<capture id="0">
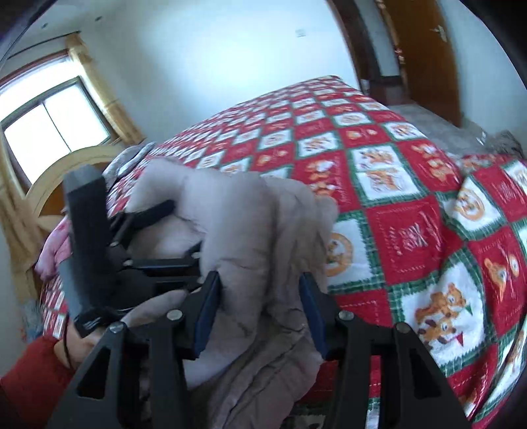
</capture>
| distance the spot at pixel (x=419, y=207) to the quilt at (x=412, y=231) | 0.041 m. |
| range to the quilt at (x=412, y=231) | 0.181 m. |
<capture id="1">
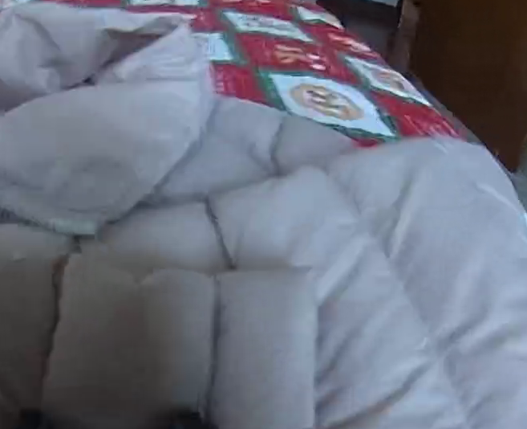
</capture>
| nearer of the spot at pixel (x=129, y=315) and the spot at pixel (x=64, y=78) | The spot at pixel (x=129, y=315). |
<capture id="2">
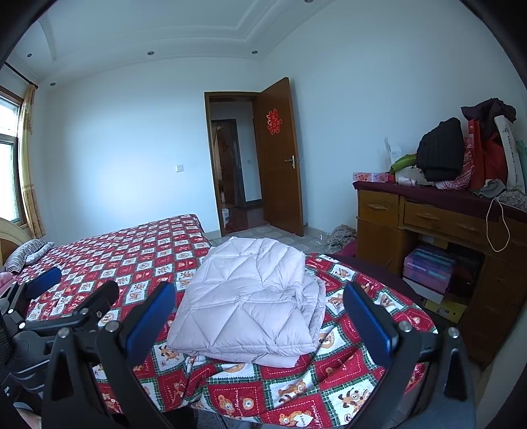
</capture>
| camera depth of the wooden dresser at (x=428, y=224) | 0.697 m. |
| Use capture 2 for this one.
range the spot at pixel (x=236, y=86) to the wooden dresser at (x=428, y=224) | 2.881 m. |
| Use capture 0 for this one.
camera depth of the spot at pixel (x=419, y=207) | 0.193 m. |
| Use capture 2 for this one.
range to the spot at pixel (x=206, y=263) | 0.492 m. |
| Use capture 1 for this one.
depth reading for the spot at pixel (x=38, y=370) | 0.105 m. |
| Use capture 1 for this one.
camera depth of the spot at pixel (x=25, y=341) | 0.109 m. |
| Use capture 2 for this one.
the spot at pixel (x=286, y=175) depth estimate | 2.470 m. |
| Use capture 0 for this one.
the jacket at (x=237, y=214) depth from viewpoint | 0.151 m. |
